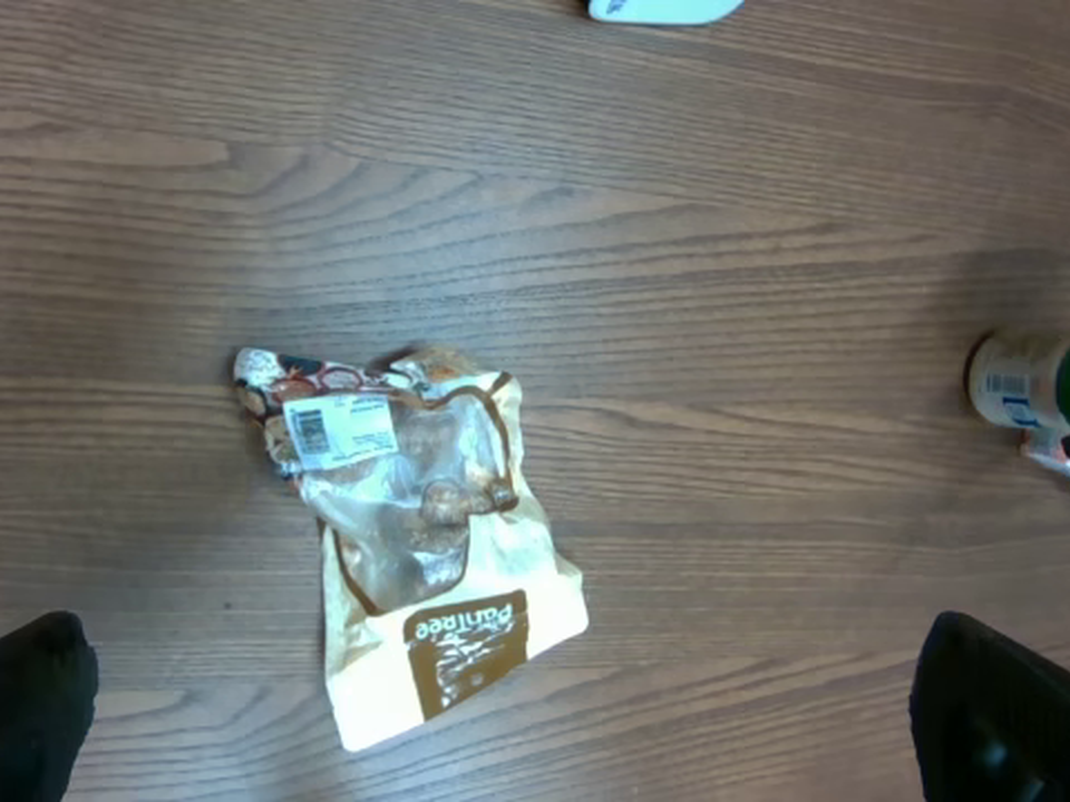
In a horizontally flipped print of this photo, which half, right or left, should you tell a friend to check for the green plastic bottle located at (1066, 382)? Left.
Is the horizontal gap from the white barcode label located at (342, 426) to the right edge bigger than half the image width? Yes.
Which way would a fan aimed from the green plastic bottle located at (1066, 382) at the white barcode label located at (342, 426) push the air, left or right as seen by the camera? Left.
